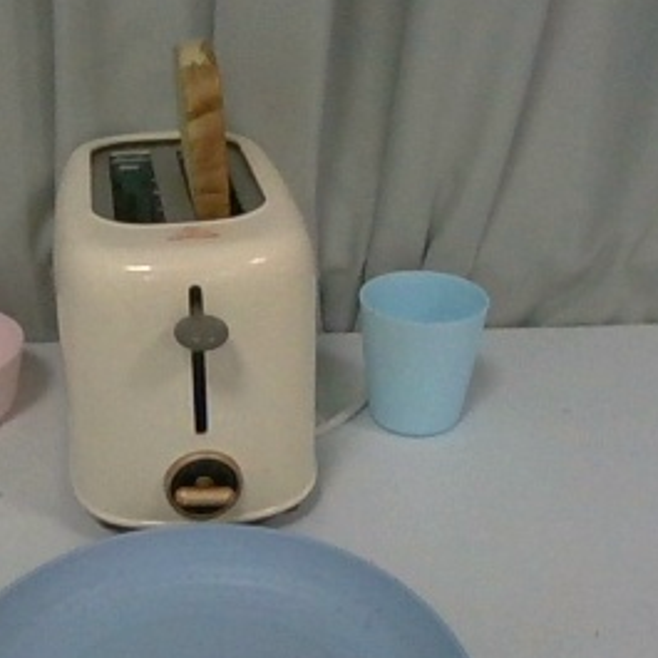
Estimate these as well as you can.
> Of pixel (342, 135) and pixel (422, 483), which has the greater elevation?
It's pixel (342, 135).
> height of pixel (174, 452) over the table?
It's 6.3 centimetres up.
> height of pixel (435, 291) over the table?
Its height is 7.2 centimetres.
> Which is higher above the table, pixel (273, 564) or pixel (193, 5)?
It's pixel (193, 5).
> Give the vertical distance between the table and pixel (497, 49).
Its height is 21.5 centimetres.
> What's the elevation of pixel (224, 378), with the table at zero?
It's 10.4 centimetres up.
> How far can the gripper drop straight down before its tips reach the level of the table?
The drop is 26.0 centimetres.
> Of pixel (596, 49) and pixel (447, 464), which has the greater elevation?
It's pixel (596, 49).
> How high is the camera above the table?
It's 32.9 centimetres up.
